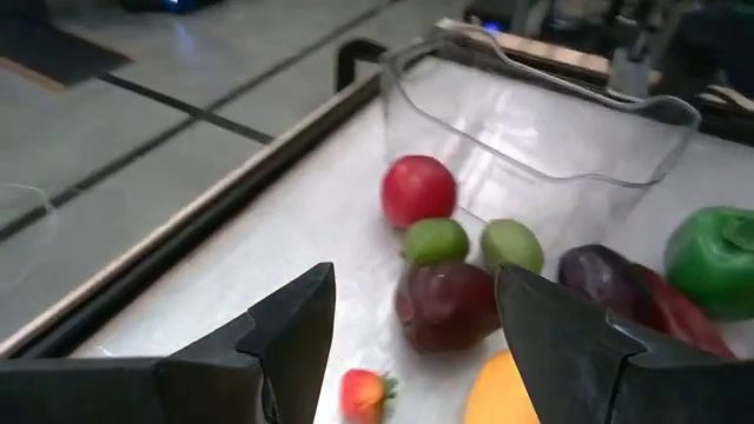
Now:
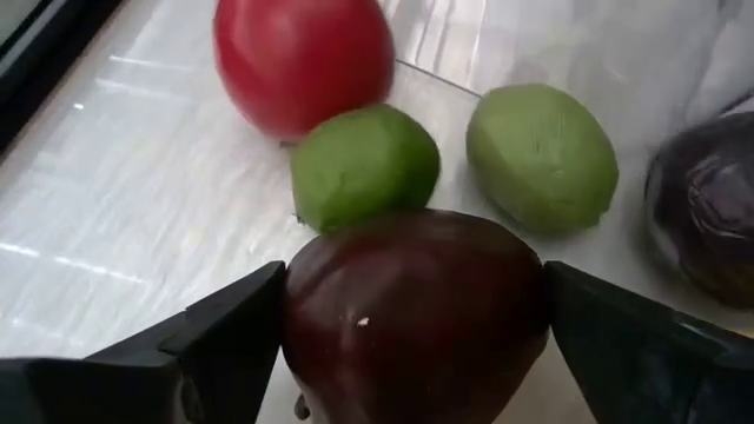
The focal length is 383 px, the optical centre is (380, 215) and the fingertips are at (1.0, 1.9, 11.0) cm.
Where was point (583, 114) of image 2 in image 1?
[529, 234]
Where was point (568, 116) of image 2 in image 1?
[522, 233]
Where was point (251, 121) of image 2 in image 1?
[388, 213]
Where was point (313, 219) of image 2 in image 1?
[410, 257]
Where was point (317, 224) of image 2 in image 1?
[413, 258]
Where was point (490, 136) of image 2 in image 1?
[490, 236]
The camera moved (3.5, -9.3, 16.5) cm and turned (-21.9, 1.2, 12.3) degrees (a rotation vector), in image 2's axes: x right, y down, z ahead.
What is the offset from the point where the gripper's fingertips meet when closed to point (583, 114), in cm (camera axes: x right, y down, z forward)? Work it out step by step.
Match in image 1: (529, 234)
Lens distortion: small
With the camera's turn undone = (529, 234) rotated by (21.9, -1.2, -12.3) degrees = (514, 50)
Parallax in x = 514 - 583 = -69 px
Pixels from centre = 514 - 380 = 134 px
Depth = (focal length * move right - pixels from centre * move ahead) / parallax = (383 * 3.5 - 134 * 16.5) / (-69) = (1340.5 - 2211) / (-69) = -870.5 / (-69) = 12.6 cm
Right of the camera = (x - centre x) * depth / focal length = (583 - 380) * 12.6 / 383 = 6.7 cm
Down from the camera = (y - centre y) * depth / focal length = (114 - 215) * 12.6 / 383 = -3.3 cm
From the fingertips = (right, down, depth) - fingertips = (6.7, -3.3, 12.6) - (1.0, 1.9, 11.0) = (5.7, -5.2, 1.6) cm
Between the fingers? no
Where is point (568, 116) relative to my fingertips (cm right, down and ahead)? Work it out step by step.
Match in image 1: (522, 233)
Lens distortion: small
With the camera's turn undone = (522, 233) rotated by (21.9, -1.2, -12.3) degrees = (507, 50)
Parallax in y = 50 - 116 = -66 px
Pixels from centre = 50 - 215 = -165 px
Depth = (focal length * move down - pixels from centre * move ahead) / parallax = (383 * (-9.3) - (-165) * 16.5) / (-66) = (-3561.9 - (-2722.5)) / (-66) = -839.4 / (-66) = 12.7 cm
Right of the camera = (x - centre x) * depth / focal length = (568 - 380) * 12.7 / 383 = 6.2 cm
Down from the camera = (y - centre y) * depth / focal length = (116 - 215) * 12.7 / 383 = -3.3 cm
From the fingertips = (right, down, depth) - fingertips = (6.2, -3.3, 12.7) - (1.0, 1.9, 11.0) = (5.2, -5.2, 1.7) cm
Between the fingers? no
